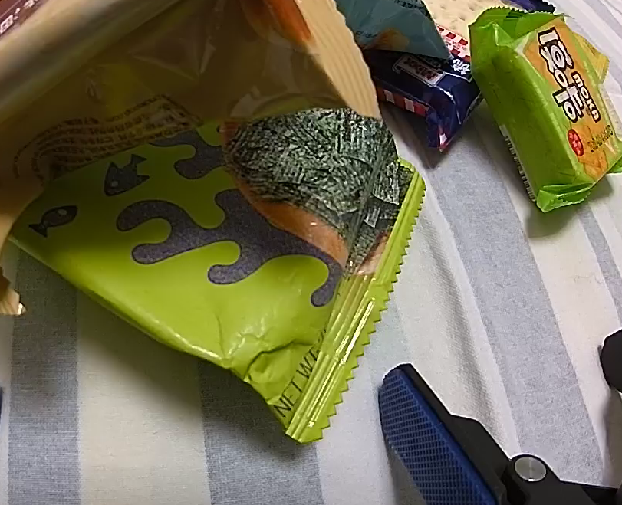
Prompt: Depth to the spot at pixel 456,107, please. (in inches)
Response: 6.3 in from the camera.

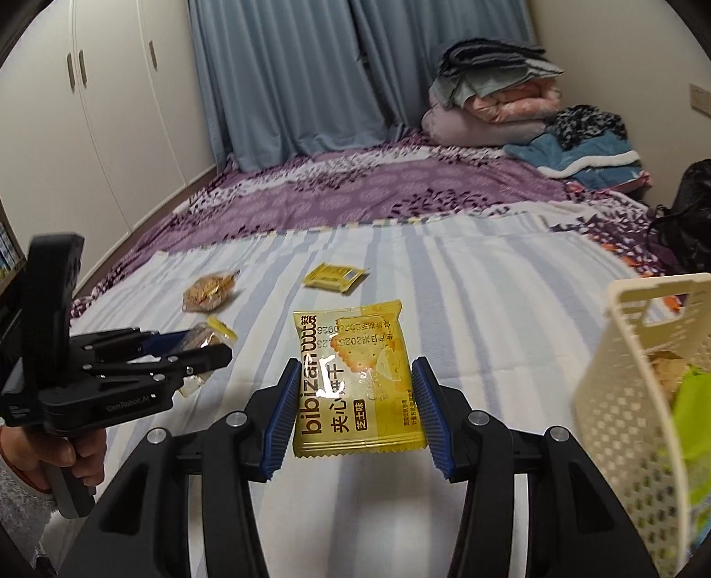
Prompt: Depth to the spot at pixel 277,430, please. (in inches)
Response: 3.0 in from the camera.

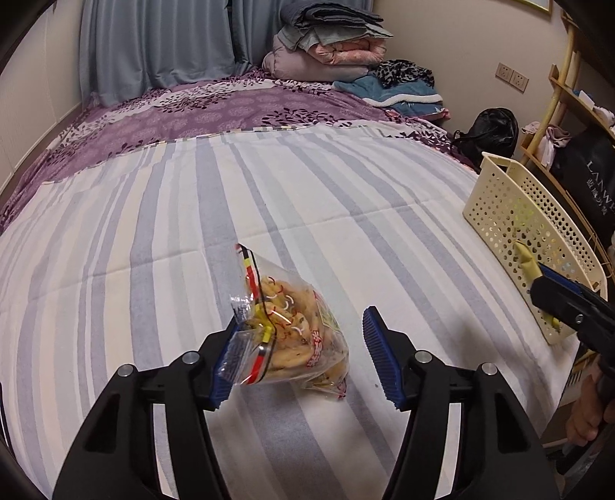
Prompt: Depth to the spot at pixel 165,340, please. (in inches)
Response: 6.1 in from the camera.

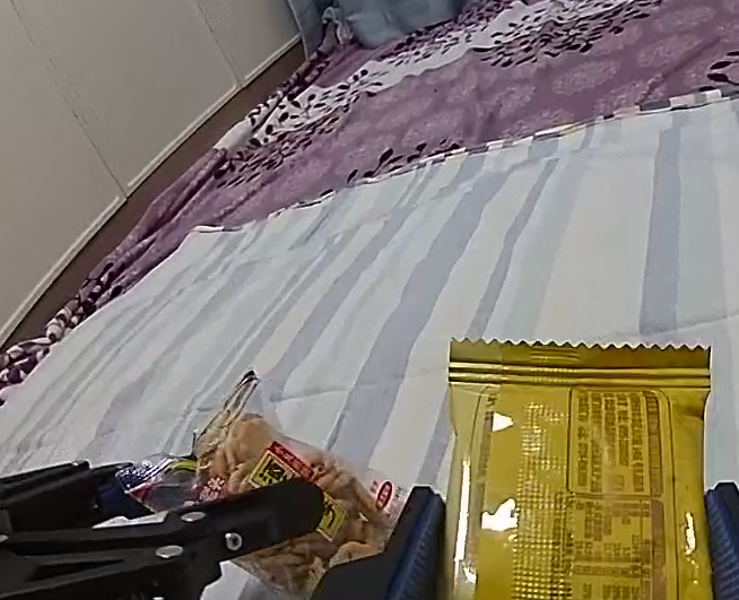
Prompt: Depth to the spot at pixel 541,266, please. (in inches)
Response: 15.7 in from the camera.

